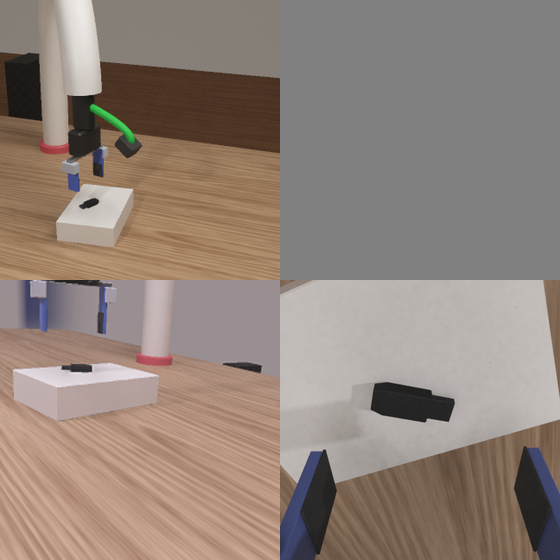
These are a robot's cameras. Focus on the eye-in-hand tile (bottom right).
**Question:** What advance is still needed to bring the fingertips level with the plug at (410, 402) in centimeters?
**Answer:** 4.3cm along the approach axis.

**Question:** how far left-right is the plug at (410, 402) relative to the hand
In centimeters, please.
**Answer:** Just about 0.7cm left.

